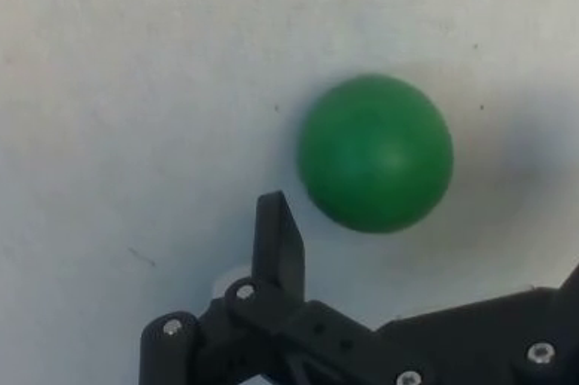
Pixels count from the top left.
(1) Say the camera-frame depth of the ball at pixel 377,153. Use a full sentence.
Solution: The ball at pixel 377,153 appears at a camera distance of 23.6 centimetres.
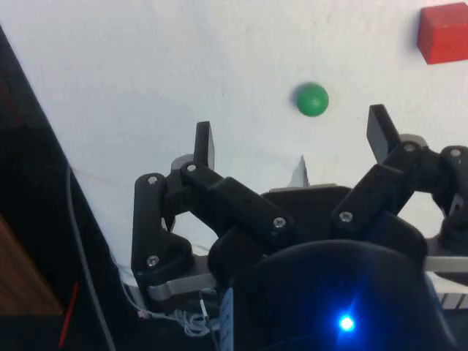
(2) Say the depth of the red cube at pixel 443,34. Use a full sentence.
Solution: The red cube at pixel 443,34 appears at a camera distance of 50.1 centimetres.
